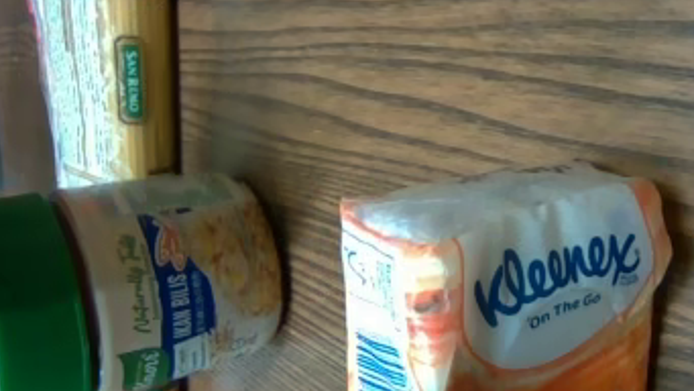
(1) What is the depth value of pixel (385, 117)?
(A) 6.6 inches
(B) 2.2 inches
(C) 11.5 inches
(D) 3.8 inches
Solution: (A) 6.6 inches
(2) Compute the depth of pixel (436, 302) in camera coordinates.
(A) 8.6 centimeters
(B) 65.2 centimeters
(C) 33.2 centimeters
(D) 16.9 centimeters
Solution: (A) 8.6 centimeters
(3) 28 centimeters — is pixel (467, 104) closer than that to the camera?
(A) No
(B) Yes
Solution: (B) Yes
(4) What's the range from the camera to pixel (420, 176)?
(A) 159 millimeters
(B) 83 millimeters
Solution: (A) 159 millimeters
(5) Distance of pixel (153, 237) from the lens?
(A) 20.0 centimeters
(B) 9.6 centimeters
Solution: (A) 20.0 centimeters
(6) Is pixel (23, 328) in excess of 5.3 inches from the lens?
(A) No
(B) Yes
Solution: (B) Yes
